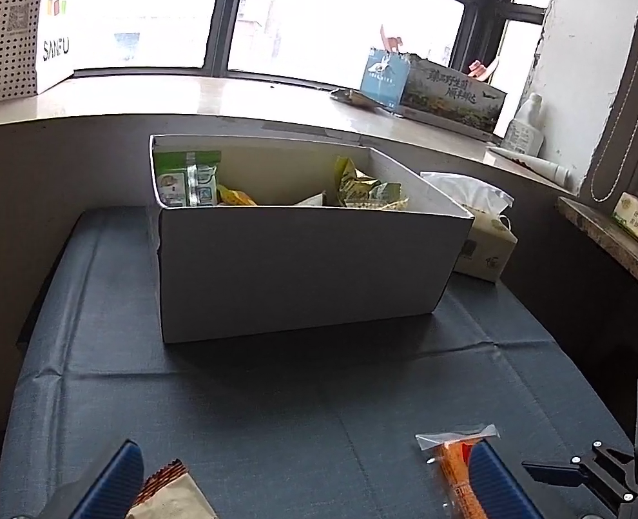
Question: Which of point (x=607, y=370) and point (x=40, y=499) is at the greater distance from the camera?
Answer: point (x=607, y=370)

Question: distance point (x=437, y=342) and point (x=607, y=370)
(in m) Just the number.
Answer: 1.151

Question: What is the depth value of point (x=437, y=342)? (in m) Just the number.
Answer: 0.383

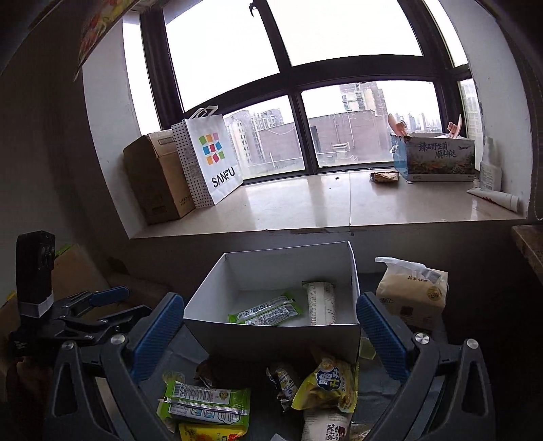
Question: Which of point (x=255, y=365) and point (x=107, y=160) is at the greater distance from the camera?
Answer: point (x=107, y=160)

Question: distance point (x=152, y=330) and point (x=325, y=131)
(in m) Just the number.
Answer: 0.988

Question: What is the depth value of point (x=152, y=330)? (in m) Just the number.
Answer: 0.074

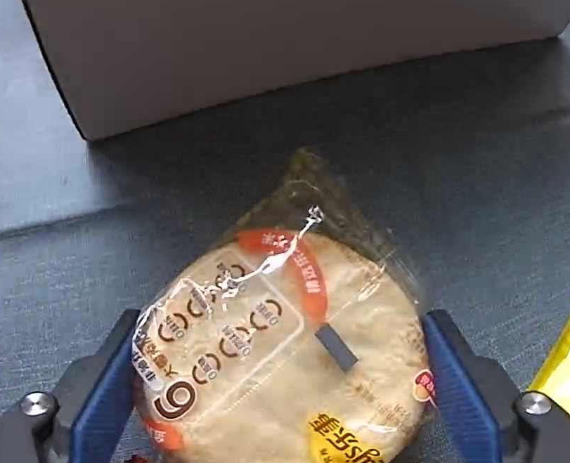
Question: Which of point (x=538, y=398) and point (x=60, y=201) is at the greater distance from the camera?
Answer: point (x=60, y=201)

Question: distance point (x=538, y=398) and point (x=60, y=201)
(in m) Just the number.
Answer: 0.160

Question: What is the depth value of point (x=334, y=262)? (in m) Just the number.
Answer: 0.109

